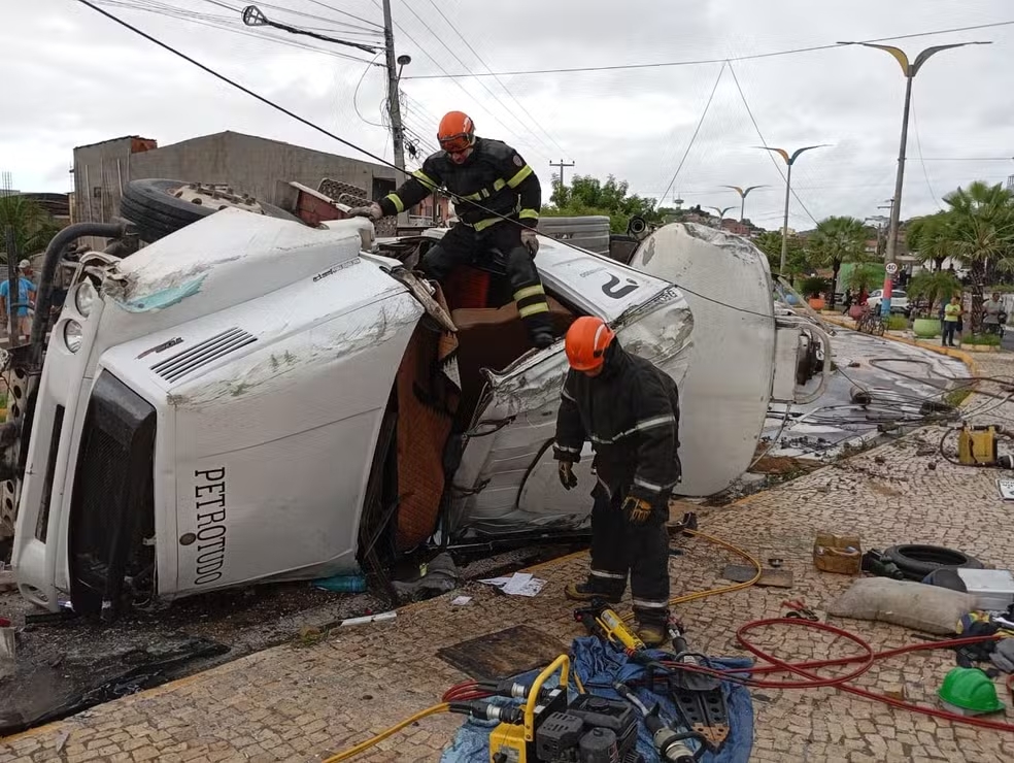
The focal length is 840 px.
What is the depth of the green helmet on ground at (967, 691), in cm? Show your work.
Edges: (940, 704), (1004, 704)
Real size: about 24.2 cm
Size in pixels = 1004 - 940 = 64 px
Distance = focal length * real size / size in pixels = 840 * 24.2 / 64 = 317.6 cm
